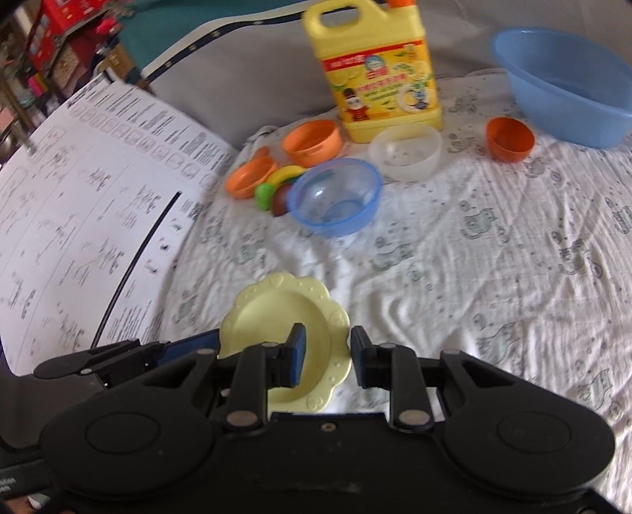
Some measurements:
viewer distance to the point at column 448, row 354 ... 8.7 cm
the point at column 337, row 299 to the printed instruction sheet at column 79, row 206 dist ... 50.4 cm
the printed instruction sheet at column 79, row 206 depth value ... 39.6 cm
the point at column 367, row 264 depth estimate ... 29.7 cm
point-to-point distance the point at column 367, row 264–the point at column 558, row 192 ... 24.3 cm
